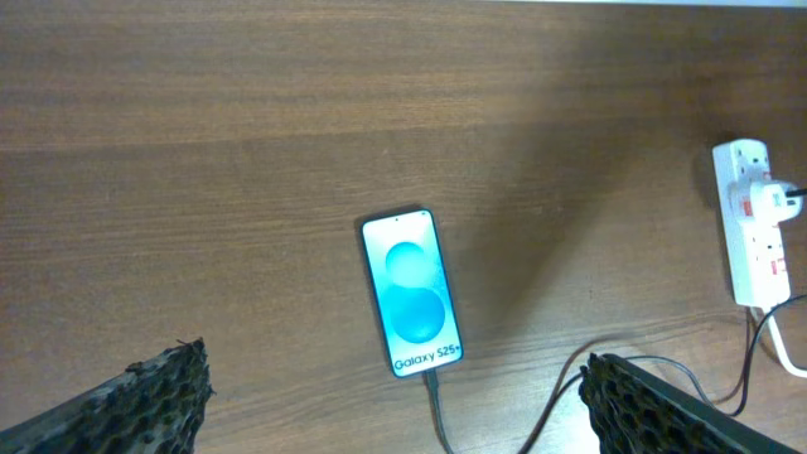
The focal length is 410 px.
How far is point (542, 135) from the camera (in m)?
0.473
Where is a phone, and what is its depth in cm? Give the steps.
Location: (399, 235)
Opposite edges: (394, 215), (429, 369)
Size in the image = √((429 - 394)² + (369 - 215)²) = 158 px
Actual size ≈ 15.8 cm
Distance from the camera = focal length × actual size / size in the image = 410 × 15.8 / 158 = 41.0 cm
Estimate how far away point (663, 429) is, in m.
0.070
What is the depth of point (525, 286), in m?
0.450
